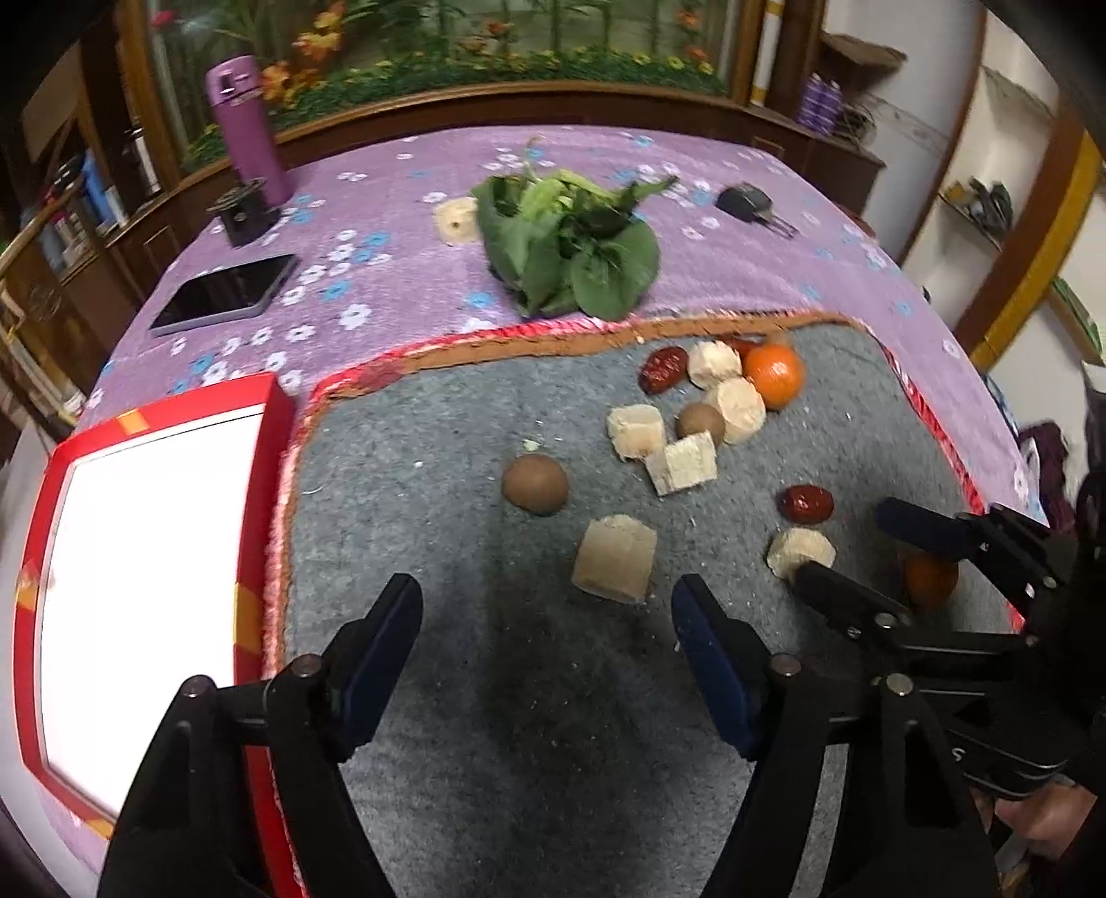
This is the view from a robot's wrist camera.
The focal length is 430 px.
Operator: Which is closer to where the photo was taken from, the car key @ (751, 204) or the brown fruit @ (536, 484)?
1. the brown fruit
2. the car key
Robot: 1.
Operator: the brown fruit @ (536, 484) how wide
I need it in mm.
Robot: 28 millimeters
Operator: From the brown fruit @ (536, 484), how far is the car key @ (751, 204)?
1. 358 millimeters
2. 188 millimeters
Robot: 1.
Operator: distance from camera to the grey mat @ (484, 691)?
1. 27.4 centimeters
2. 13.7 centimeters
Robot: 2.
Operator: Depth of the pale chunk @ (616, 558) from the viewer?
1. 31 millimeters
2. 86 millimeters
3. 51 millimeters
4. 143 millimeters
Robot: 4.
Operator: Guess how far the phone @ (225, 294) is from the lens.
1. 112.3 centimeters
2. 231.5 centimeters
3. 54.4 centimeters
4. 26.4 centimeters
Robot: 4.
